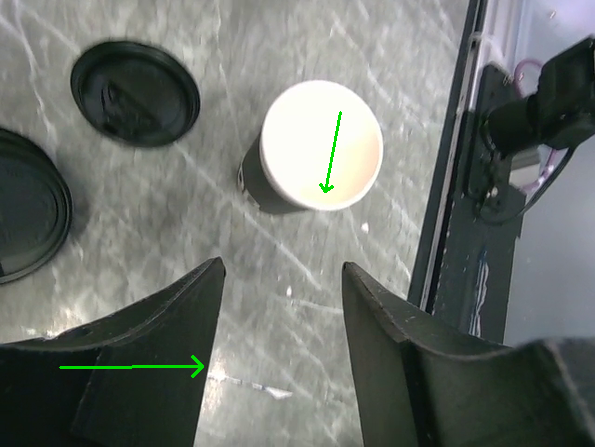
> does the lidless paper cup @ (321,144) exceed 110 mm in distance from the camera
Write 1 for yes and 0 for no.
1
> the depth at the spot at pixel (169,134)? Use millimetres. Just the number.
297
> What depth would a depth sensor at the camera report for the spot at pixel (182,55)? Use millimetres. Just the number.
317
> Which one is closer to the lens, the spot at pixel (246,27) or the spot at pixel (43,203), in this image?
spot at pixel (43,203)
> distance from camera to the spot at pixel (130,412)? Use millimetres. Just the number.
70
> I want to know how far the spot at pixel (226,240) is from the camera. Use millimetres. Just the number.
313
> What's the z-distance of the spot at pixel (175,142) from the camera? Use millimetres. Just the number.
304
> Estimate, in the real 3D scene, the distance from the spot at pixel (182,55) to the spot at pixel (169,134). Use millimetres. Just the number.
77
